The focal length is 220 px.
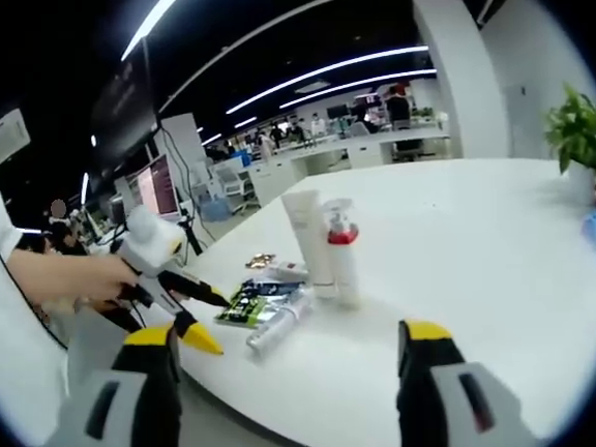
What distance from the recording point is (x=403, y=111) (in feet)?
10.58

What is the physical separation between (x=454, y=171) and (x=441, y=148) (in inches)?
127.67

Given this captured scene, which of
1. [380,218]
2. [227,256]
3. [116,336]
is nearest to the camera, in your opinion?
[116,336]

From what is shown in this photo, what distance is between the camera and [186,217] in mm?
691

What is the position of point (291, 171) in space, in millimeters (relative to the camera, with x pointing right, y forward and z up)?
(-86, 2837, 696)

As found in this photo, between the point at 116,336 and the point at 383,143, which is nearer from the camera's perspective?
the point at 116,336

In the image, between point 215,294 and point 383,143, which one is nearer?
point 215,294

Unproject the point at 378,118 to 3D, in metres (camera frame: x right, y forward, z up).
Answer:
(1.773, 4.137, 2.301)

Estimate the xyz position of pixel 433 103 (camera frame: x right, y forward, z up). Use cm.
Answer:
(368.3, 437.3, 323.7)

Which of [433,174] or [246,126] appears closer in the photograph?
[433,174]

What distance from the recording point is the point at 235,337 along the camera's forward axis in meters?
0.32

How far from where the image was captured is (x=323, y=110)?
5.23 m

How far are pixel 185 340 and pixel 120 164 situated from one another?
0.80 metres

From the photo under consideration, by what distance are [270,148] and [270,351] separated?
5013mm

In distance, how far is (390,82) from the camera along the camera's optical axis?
463.6cm

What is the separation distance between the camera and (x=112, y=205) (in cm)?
127.0

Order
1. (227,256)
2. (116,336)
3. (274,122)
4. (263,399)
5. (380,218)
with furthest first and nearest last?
1. (274,122)
2. (227,256)
3. (380,218)
4. (116,336)
5. (263,399)

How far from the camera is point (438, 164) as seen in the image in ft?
2.84

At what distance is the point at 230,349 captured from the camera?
0.29 metres

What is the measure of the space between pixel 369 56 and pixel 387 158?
283.9cm

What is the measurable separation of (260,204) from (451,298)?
322.2 centimetres

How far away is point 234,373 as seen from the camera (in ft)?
0.81

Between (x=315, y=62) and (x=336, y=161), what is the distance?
2419 mm
